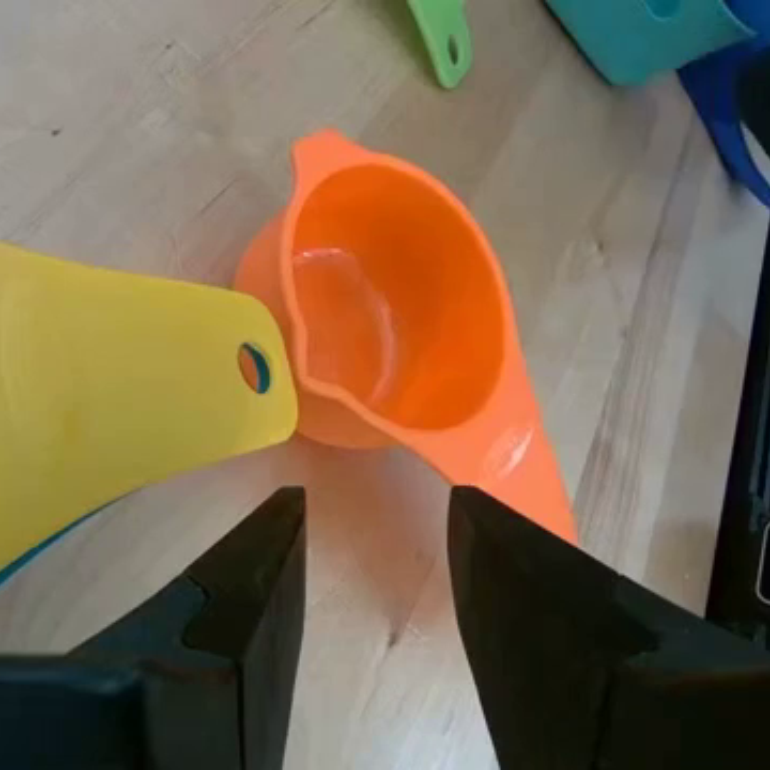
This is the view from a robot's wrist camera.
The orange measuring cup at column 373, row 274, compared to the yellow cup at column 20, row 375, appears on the right side in the image.
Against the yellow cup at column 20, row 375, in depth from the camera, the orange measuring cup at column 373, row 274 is farther.
